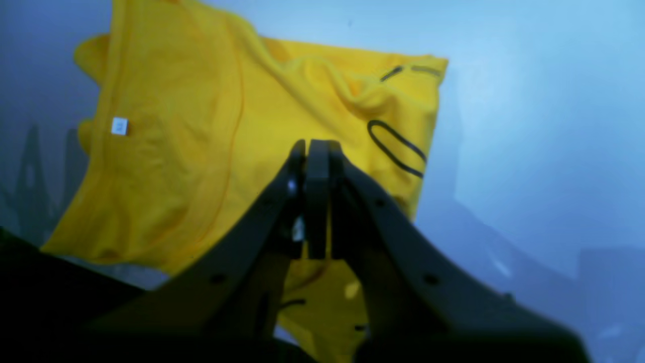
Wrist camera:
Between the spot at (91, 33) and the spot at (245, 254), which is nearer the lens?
The spot at (245, 254)

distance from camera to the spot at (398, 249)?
0.064 meters

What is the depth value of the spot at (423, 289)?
0.054 meters

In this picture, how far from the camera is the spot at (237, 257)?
0.063 meters

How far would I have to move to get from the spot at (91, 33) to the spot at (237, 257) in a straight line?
0.313 meters

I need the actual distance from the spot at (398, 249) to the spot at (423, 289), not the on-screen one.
0.011 meters

